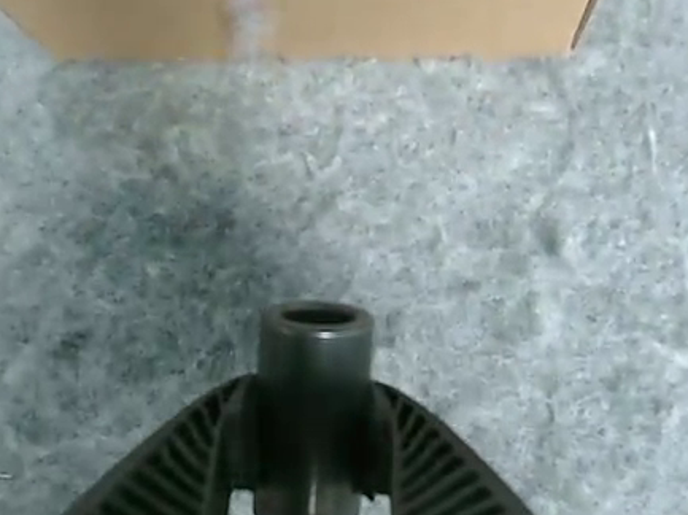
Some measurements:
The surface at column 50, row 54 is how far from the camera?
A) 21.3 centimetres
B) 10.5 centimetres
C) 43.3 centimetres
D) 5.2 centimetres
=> A
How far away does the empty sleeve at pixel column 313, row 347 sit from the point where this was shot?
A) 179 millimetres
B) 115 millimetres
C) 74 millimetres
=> B
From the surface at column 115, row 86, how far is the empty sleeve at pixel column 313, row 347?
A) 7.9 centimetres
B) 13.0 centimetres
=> B
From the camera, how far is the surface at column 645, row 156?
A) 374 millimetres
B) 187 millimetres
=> B
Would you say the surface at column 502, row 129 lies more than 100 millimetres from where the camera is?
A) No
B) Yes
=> B
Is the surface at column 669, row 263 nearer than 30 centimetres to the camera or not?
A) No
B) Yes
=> B
